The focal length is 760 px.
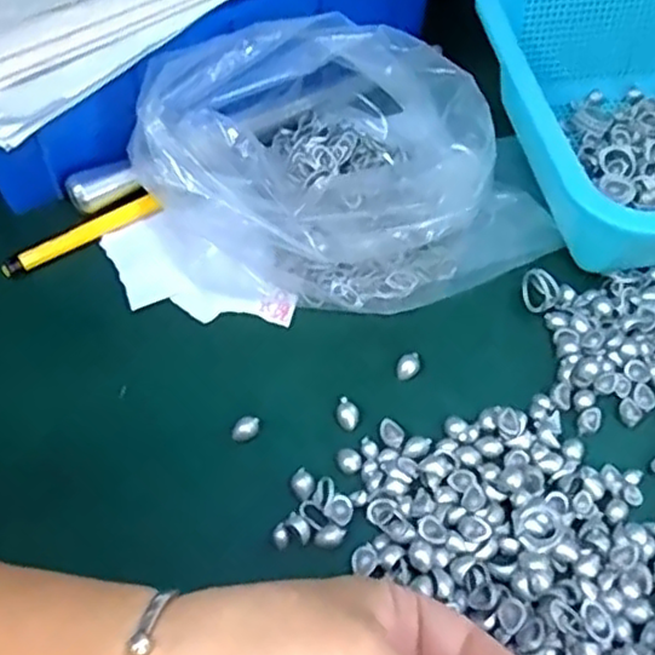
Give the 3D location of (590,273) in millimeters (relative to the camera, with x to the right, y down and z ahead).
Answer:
(134, -28, 383)

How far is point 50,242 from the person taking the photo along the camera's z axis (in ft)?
1.25

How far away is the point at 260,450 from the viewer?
33.3 cm

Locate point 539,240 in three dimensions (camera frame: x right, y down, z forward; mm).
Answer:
(111, -46, 393)

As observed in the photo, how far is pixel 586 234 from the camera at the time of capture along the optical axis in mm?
380

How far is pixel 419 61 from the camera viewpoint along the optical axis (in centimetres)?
37.8

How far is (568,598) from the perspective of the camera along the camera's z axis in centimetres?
29.4

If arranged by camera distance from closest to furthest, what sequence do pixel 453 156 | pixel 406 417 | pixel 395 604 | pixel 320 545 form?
pixel 395 604 < pixel 320 545 < pixel 406 417 < pixel 453 156

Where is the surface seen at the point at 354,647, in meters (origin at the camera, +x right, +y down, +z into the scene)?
(0.007, 0.089, 0.210)

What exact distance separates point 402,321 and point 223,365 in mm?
89

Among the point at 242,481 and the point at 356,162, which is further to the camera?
the point at 356,162

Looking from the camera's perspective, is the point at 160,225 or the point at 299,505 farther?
the point at 160,225

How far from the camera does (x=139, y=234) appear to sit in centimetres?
38.8

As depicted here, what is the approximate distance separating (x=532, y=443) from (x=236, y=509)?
5.16 inches

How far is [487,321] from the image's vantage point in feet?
1.22

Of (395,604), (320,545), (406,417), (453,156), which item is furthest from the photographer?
(453,156)

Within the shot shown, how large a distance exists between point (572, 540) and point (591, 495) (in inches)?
0.90

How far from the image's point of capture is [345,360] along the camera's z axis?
35.8cm

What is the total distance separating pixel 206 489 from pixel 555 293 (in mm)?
188

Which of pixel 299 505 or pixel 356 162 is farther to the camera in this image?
pixel 356 162

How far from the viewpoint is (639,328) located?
35.8 cm

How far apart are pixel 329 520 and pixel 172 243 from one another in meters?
0.16

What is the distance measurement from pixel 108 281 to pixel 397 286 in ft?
0.47
